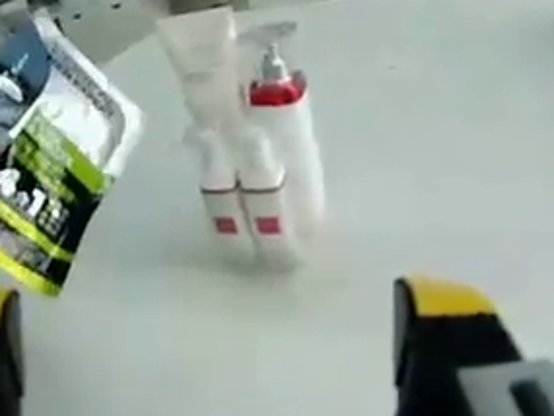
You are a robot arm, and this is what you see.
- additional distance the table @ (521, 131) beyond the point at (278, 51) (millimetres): 122
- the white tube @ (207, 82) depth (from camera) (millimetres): 274
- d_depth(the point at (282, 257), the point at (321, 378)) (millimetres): 61
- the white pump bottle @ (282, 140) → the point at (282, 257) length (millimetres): 83
